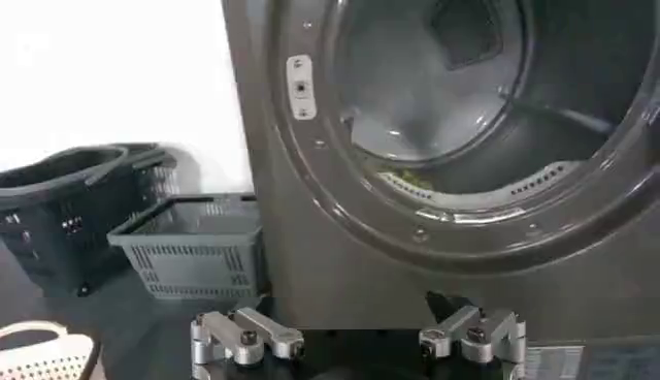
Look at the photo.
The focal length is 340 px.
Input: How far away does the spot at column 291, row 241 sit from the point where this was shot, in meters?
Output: Estimated at 0.061 m.
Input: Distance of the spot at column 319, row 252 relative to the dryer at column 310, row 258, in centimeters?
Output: Best guess: 0.2 cm.
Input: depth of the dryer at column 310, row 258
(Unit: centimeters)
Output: The dryer at column 310, row 258 sits about 6.2 cm away.
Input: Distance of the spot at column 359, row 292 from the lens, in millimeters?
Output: Somewhere near 64 mm.
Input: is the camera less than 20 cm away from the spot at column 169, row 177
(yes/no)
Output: yes
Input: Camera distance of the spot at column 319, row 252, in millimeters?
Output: 62 mm or so.
